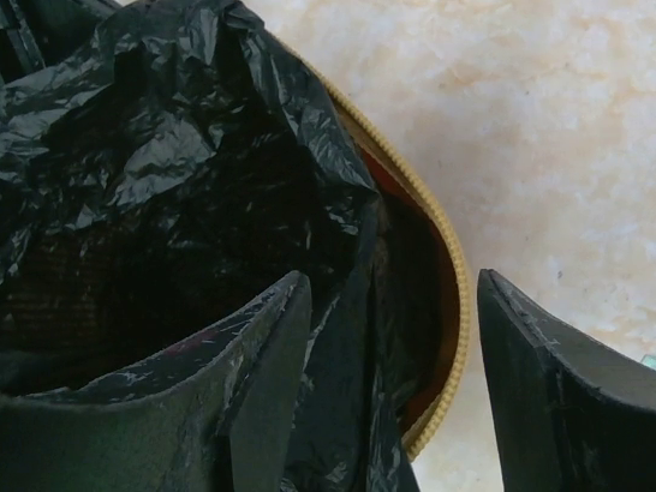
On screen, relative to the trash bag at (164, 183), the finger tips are lower.
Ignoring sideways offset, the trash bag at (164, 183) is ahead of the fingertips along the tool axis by 10.9 centimetres.
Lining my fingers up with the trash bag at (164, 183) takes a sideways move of 12.6 centimetres to the left.
